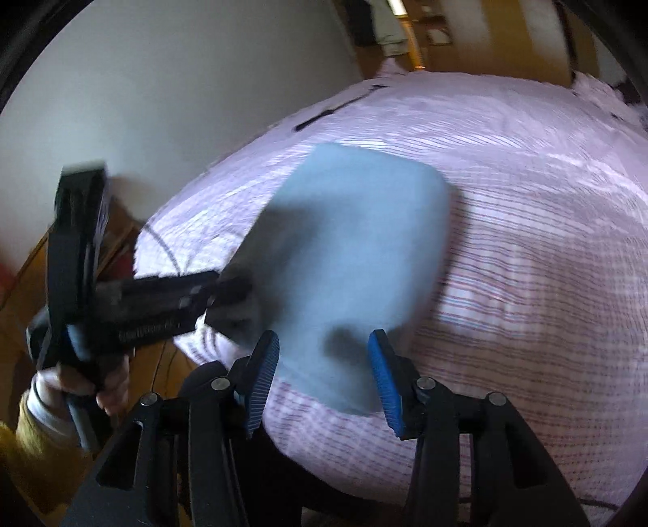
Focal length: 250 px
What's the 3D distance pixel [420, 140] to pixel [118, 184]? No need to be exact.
166 cm
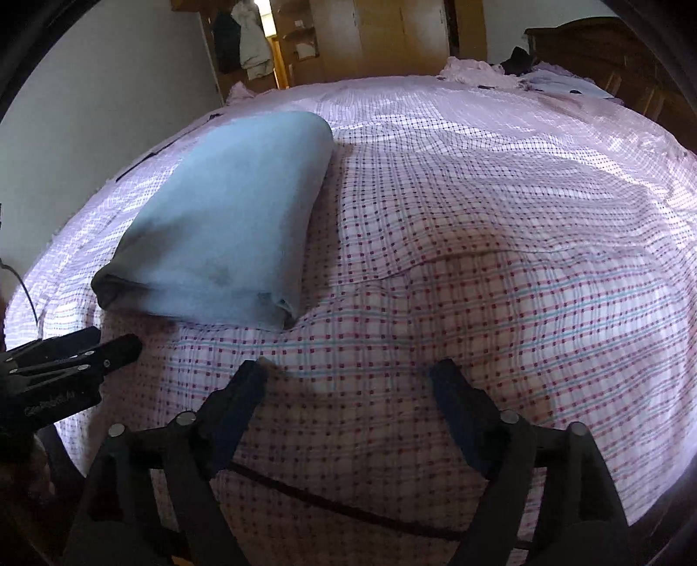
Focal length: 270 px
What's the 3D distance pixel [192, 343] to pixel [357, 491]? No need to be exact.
11 cm
